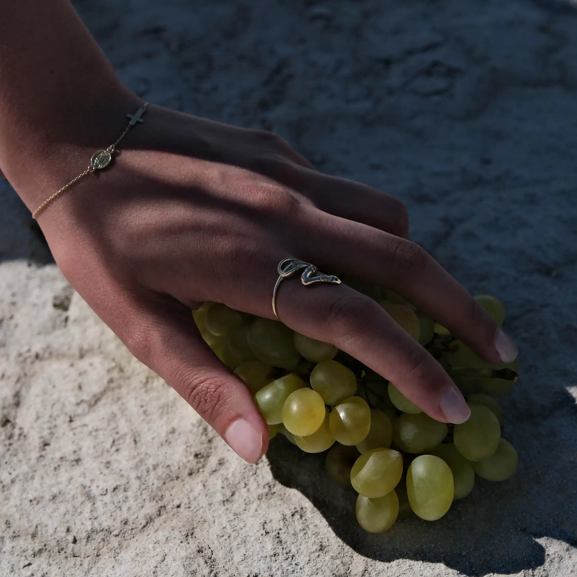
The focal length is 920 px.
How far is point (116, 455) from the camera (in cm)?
36.3
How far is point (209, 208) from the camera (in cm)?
35.5
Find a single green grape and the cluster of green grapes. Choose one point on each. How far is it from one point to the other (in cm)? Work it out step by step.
Single green grape: pixel (430, 487), depth ≈ 31.2 cm
Cluster of green grapes: pixel (372, 408), depth ≈ 33.9 cm
Gap in the image plane ≈ 2.8 cm
Depth gap = 33.9 − 31.2 = 2.7 cm
Total distance = √(gap in the image plane² + depth gap²) = √(2.8² + 2.7²) = 3.9 cm
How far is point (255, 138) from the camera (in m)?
0.401
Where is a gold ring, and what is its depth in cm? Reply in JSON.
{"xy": [305, 276], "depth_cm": 32.6}
